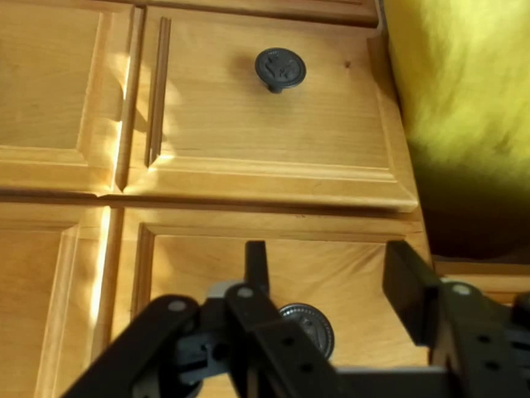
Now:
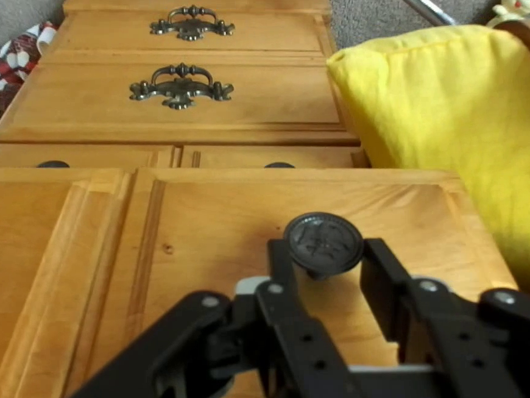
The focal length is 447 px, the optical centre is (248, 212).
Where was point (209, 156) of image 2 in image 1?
[186, 30]
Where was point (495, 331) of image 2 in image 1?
on the gripper
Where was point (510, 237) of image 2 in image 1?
out of view
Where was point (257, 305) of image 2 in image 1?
on the gripper
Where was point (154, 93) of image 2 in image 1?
out of view
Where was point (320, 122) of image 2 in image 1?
out of view
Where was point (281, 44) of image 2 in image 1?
out of view
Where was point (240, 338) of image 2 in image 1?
on the gripper
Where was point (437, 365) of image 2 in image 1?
on the gripper
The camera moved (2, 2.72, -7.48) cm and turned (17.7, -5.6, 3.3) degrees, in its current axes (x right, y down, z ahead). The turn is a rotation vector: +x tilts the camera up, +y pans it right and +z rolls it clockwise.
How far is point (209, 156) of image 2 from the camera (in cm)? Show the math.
In image 1: (186, 30)
Lens distortion: small
Corrected for the turn = (186, 30) rotated by (-17.7, 5.6, -3.3) degrees = (227, 180)
Disparity in y = 180 - 156 = 24 px
Pixels from centre = 180 - 212 = -32 px
Depth = (focal length * move down - pixels from centre * move ahead) / disparity = (447 * 2.72 - (-32) * (-7.48)) / 24 = (1215.84 - 239.36) / 24 = 976.48 / 24 = 40.7 cm
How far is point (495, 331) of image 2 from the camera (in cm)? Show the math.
In image 1: it moves with the camera, so can't triangulate
Depth: about 11.6 cm
